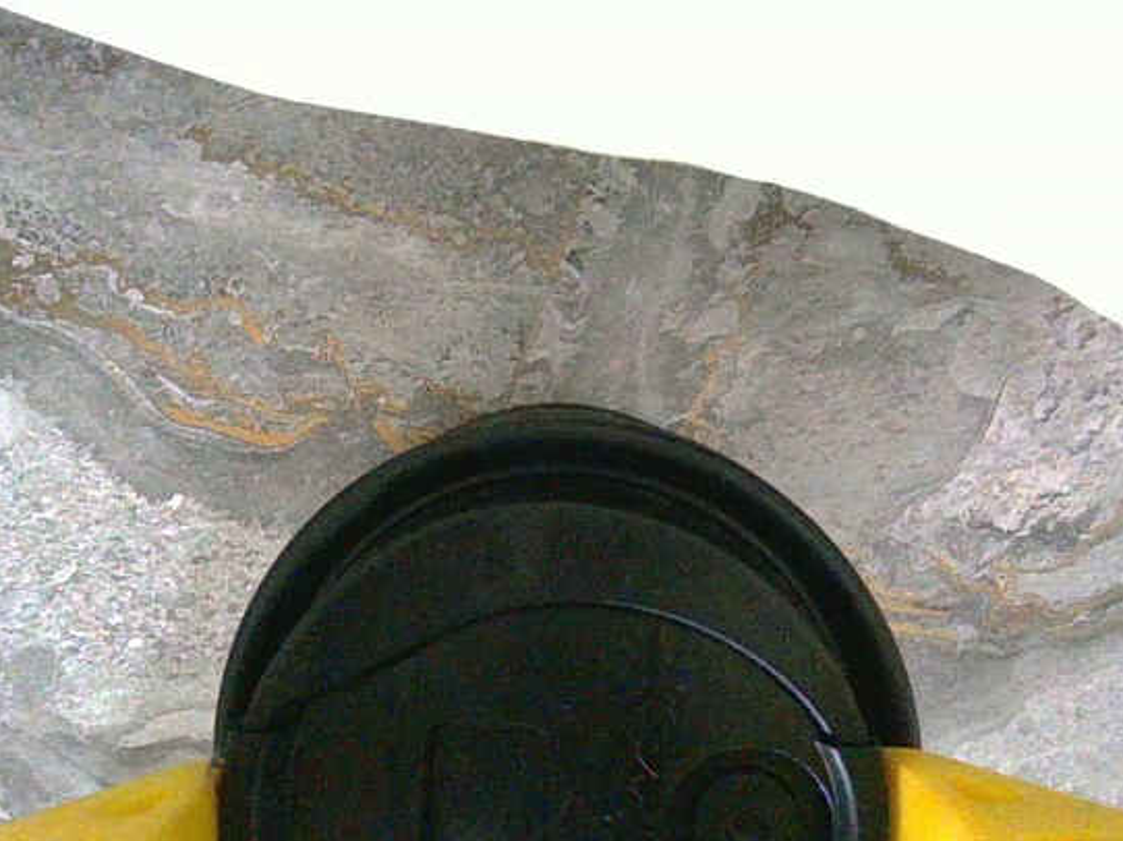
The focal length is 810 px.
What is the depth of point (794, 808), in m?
0.084
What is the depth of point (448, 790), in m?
0.085
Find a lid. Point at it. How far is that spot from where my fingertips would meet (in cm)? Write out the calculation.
Where the fingertips would meet: pixel (554, 800), depth: about 9.3 cm
Lid: pixel (564, 694), depth: about 8.5 cm
Ahead = object depth - fingertip depth = 8.5 - 9.3 = -0.8 cm
Right of the fingertips: about 0.1 cm
Down from the fingertips: about -1.4 cm
Distance = sqrt(ahead^2 + right^2 + down^2) = sqrt((-0.8)^2 + 0.1^2 + (-1.4)^2) = 1.6 cm
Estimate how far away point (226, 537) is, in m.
0.169
